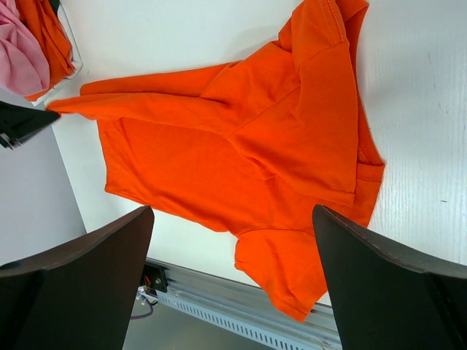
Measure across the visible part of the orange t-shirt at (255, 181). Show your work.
Real size ≈ 41.8 cm
Endpoints: (211, 66), (307, 315)
Apparent size = √((307 - 211)² + (315 - 66)²) = 267 px
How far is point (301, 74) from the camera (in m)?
0.319
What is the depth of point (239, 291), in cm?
54.5
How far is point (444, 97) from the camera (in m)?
0.285
